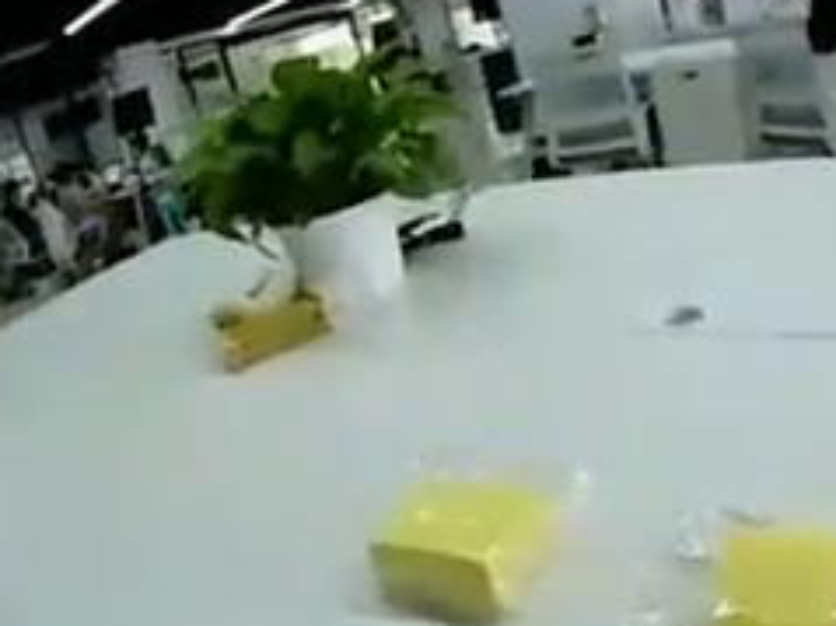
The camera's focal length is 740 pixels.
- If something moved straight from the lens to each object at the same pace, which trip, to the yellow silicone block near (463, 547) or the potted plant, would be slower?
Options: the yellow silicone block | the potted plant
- the potted plant
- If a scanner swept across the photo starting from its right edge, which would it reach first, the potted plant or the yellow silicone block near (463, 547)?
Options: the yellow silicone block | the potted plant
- the yellow silicone block
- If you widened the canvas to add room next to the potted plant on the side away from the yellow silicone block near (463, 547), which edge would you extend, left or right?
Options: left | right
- left
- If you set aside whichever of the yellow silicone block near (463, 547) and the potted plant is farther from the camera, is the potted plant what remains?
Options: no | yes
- no
